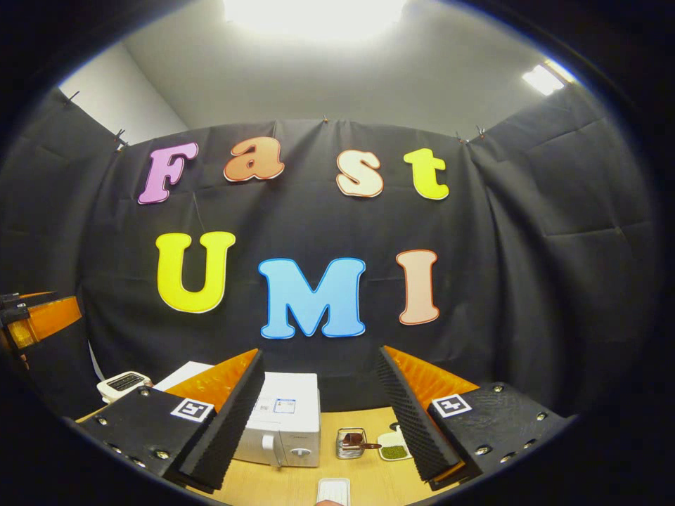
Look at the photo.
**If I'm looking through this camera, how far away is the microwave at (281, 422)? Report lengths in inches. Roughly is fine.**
13

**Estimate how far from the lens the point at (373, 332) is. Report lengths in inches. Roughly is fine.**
29

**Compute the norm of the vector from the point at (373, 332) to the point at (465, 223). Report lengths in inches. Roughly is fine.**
25

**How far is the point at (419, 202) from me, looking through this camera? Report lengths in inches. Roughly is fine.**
34

